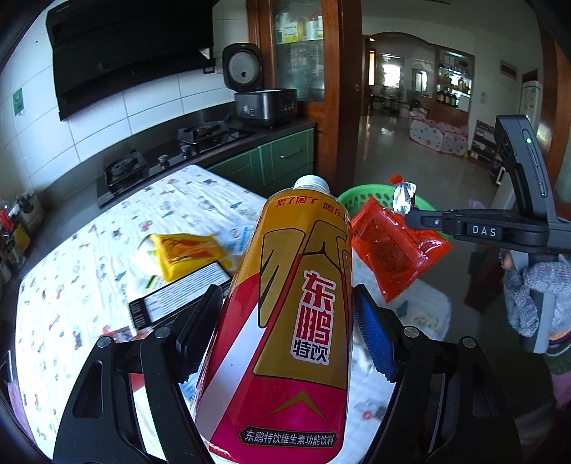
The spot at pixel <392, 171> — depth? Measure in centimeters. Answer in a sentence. The camera is separated from the spot at pixel <392, 171> by 225.1 cm.
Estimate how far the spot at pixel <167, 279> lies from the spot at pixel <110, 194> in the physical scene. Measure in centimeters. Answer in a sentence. The distance of the spot at pixel <110, 194> from the spot at pixel <167, 279> is about 67.2 cm.
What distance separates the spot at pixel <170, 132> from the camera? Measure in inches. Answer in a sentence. In camera coordinates, the spot at pixel <170, 132> has a depth of 39.9 in.
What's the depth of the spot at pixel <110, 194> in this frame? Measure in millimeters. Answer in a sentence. Relative to the camera, the spot at pixel <110, 194> sits at a depth of 608 mm.
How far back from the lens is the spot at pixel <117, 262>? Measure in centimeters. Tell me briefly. The depth of the spot at pixel <117, 262> is 34.3 cm.
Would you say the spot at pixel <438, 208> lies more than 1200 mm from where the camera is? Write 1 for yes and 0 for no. 1
